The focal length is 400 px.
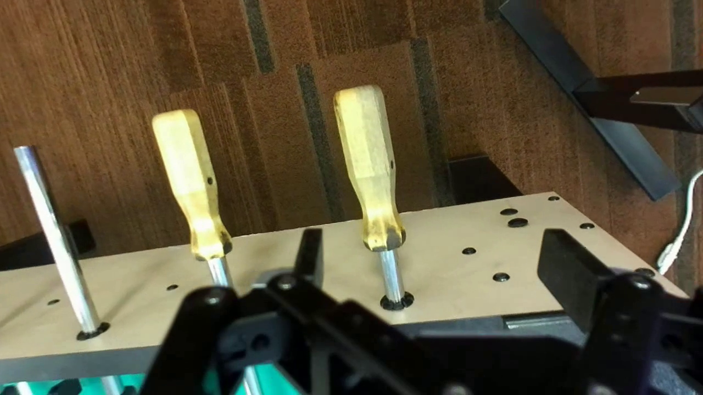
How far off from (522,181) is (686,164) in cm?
39.2

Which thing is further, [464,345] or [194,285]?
[194,285]

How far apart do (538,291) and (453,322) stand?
7.5 centimetres

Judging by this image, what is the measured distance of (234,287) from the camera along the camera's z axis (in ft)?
1.517

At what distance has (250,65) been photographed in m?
1.145

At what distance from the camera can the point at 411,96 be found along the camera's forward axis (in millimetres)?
1095

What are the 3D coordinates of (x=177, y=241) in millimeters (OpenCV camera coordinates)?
(-588, 143, 1342)

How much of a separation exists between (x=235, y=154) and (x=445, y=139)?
24.52 inches

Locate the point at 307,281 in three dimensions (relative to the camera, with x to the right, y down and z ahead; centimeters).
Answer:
(-1.4, 2.4, 11.6)

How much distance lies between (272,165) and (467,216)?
807mm

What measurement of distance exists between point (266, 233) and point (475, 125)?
2.304 ft

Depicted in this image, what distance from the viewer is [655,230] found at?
108.3 centimetres

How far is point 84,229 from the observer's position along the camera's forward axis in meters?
1.375

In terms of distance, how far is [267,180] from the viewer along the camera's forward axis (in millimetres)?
1229

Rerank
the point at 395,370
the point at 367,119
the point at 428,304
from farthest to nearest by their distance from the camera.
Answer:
the point at 428,304
the point at 367,119
the point at 395,370

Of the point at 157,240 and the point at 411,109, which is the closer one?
the point at 411,109

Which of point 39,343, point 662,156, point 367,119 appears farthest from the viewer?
point 662,156

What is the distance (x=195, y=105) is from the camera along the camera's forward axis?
1204 mm

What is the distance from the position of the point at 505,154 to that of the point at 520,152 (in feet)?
0.135

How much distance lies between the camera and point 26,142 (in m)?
1.332

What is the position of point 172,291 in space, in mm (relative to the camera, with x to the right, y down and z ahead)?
(-210, 108, 467)

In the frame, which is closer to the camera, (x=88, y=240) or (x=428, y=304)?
(x=428, y=304)

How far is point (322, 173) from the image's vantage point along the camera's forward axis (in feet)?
3.915
